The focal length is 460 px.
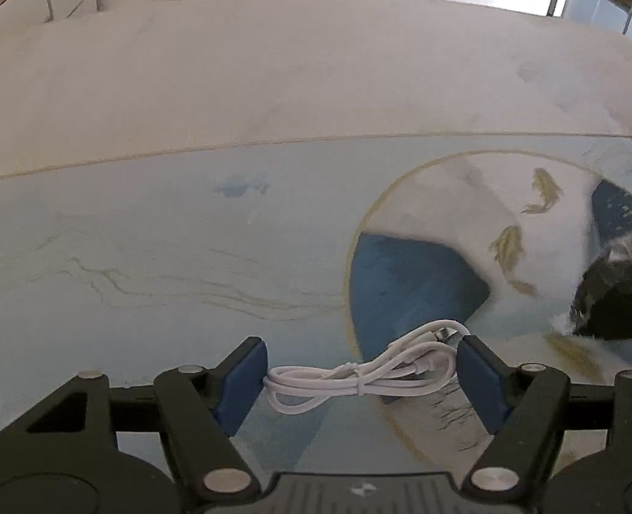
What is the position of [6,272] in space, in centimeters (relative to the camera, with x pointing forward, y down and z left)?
(21.2, 1.1, 17.3)

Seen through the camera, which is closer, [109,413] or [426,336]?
[109,413]

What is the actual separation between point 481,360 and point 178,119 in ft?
0.870

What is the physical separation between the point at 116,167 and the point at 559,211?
0.923 ft

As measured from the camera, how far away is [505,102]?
33.8 centimetres

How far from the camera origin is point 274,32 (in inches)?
15.80

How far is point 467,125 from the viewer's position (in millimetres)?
311

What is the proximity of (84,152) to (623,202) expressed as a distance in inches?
14.78

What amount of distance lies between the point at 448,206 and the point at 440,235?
2.5cm

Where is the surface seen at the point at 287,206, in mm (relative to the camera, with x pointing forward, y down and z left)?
(250, -28, 16)

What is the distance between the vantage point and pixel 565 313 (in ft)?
0.680

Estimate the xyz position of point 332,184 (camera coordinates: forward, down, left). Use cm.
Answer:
(26.2, -4.2, -0.9)

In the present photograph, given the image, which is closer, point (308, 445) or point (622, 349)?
point (308, 445)

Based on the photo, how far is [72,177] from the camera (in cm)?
26.1

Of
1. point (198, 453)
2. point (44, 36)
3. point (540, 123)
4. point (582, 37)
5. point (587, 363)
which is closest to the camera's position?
point (198, 453)

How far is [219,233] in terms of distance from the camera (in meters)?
0.236

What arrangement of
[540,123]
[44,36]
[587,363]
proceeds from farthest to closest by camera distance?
[44,36] > [540,123] > [587,363]

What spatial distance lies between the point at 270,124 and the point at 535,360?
0.220 m

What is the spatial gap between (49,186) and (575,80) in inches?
18.49

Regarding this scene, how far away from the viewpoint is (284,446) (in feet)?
0.546

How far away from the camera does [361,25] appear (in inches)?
16.62

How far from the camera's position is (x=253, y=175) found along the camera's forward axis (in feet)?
0.869
